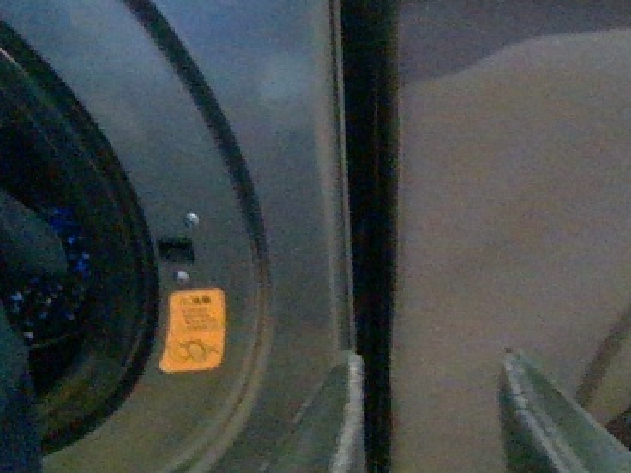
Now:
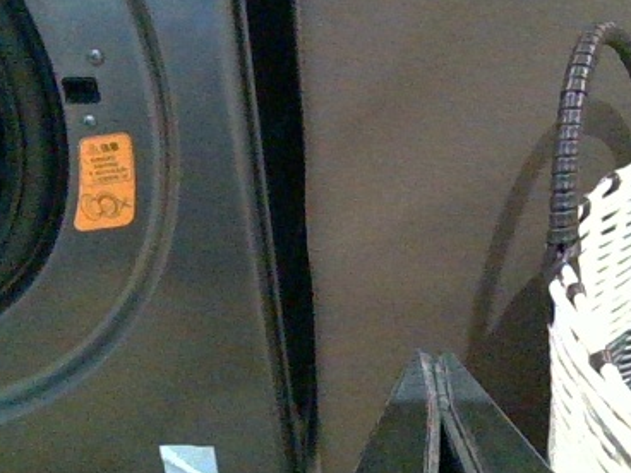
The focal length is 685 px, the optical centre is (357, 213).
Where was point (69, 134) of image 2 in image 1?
[160, 288]
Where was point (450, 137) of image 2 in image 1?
[548, 288]
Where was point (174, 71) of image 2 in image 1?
[273, 235]
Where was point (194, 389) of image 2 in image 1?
out of view
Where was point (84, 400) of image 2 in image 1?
out of view
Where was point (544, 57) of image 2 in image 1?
out of view
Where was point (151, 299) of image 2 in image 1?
[234, 433]
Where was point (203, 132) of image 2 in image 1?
[299, 290]
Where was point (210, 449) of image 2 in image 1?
out of view
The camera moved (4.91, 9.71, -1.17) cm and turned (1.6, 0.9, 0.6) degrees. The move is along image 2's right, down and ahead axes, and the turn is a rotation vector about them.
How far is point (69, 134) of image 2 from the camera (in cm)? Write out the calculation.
Match in image 1: (160, 288)
Lens distortion: small
Corrected for the turn = (160, 288) rotated by (-1.6, -0.9, -0.6) degrees = (148, 310)
Shift in y = 310 - 134 = 176 px
Pixels from centre = 310 - 213 = 97 px
Depth = (focal length × move down - pixels from centre × move ahead) / shift = (685 × 9.71 - 97 × (-1.17)) / 176 = (6651.35 - (-113.49)) / 176 = 6764.84 / 176 = 38.4 cm
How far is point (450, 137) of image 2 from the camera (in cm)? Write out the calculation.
Match in image 1: (548, 288)
Lens distortion: small
Corrected for the turn = (548, 288) rotated by (-1.6, -0.9, -0.6) degrees = (538, 305)
Shift in y = 305 - 137 = 168 px
Pixels from centre = 305 - 213 = 92 px
Depth = (focal length × move down - pixels from centre × move ahead) / shift = (685 × 9.71 - 92 × (-1.17)) / 168 = (6651.35 - (-107.64)) / 168 = 6758.99 / 168 = 40.2 cm
